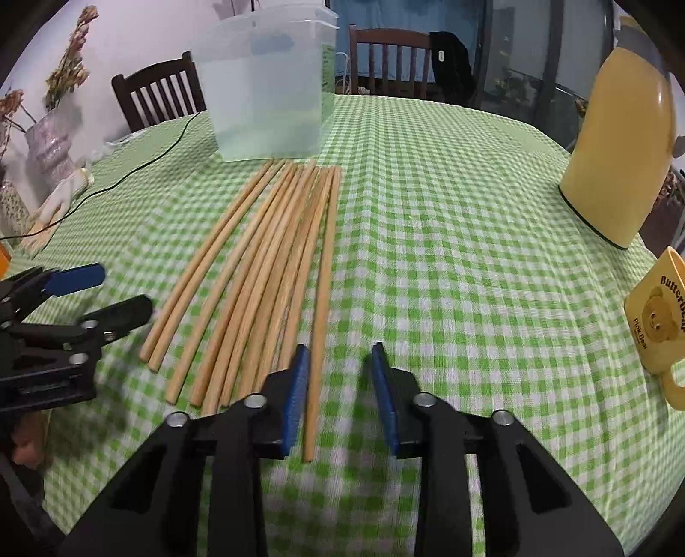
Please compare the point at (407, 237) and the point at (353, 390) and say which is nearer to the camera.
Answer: The point at (353, 390)
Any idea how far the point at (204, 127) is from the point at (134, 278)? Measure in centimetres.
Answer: 39.3 cm
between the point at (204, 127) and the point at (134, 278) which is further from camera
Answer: The point at (204, 127)
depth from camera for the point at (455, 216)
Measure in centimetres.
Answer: 19.7 cm
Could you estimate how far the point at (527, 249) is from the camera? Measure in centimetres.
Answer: 17.5 cm
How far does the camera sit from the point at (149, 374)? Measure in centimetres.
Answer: 11.9 cm
